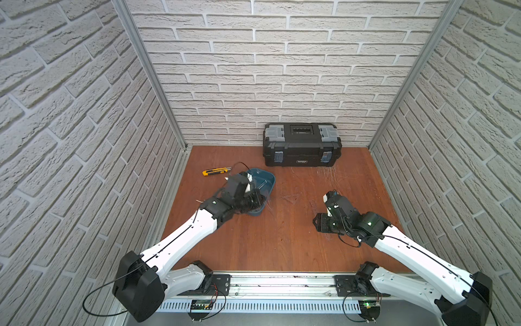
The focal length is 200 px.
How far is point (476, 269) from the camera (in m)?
0.638
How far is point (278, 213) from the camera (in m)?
0.942
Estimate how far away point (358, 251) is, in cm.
84.0
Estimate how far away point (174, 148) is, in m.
1.167
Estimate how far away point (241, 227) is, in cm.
89.5
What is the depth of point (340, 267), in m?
0.807
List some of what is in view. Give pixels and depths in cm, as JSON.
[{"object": "black plastic toolbox", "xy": [285, 144], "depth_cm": 100.2}, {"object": "yellow utility knife", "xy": [221, 170], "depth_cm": 109.3}]
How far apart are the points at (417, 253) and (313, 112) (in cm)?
80.5
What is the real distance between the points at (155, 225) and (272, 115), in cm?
82.0
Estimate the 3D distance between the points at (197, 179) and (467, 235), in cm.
114.8
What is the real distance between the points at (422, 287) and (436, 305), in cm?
5.8
